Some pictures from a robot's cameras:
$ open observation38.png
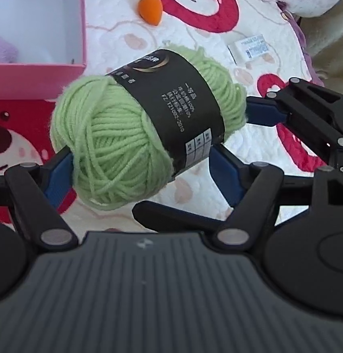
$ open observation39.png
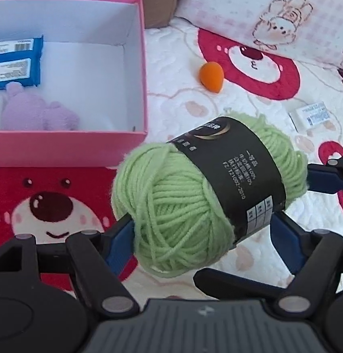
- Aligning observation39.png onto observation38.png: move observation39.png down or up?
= up
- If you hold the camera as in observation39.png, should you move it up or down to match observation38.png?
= down
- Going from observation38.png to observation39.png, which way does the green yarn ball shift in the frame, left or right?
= right
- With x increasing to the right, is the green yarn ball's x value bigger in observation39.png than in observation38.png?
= yes
